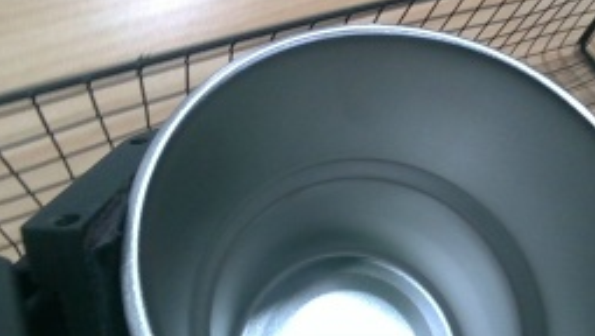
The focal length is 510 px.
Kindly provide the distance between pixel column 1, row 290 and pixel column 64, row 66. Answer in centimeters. Just about 19.9 centimeters.
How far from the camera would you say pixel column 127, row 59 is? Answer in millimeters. Looks like 249 millimeters.
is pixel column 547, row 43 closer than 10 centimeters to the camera no
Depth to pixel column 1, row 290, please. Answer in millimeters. 66 millimeters from the camera.
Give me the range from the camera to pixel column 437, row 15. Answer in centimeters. I'd estimate 28.4 centimeters.
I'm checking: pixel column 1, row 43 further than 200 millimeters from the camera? yes
